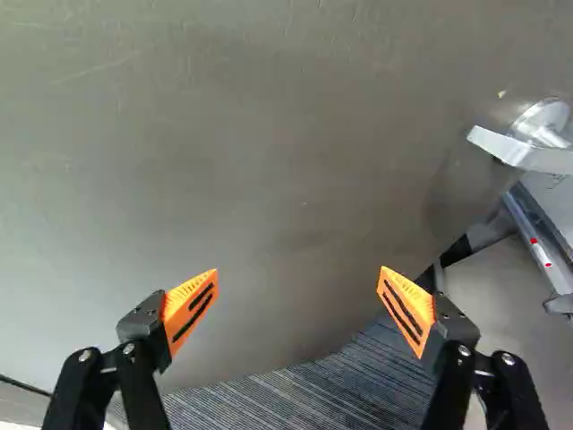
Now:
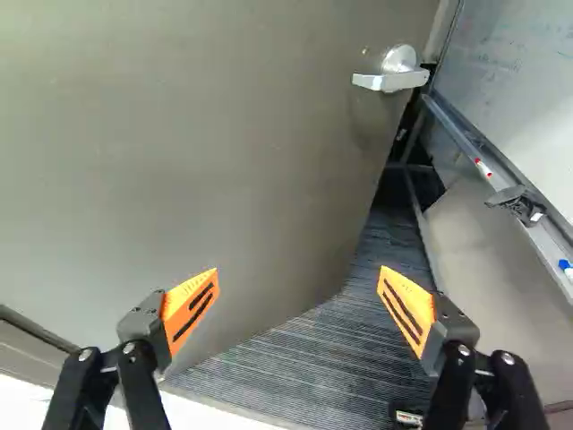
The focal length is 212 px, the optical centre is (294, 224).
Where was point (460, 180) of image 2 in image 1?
[495, 244]
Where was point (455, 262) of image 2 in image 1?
hidden
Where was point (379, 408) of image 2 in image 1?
out of view
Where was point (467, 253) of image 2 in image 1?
[488, 337]
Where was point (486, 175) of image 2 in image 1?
[544, 265]
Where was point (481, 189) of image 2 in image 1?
[519, 267]
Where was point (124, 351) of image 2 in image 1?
on the gripper
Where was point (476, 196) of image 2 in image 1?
[512, 274]
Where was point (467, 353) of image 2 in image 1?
on the gripper
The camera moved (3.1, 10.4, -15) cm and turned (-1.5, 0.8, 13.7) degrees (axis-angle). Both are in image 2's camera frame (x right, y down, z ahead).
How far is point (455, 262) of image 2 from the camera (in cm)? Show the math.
In image 1: hidden, so can't triangulate
Depth by eye: about 110.5 cm
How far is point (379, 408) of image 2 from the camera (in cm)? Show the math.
In image 1: out of view, so can't triangulate
Depth by eye: about 80.2 cm
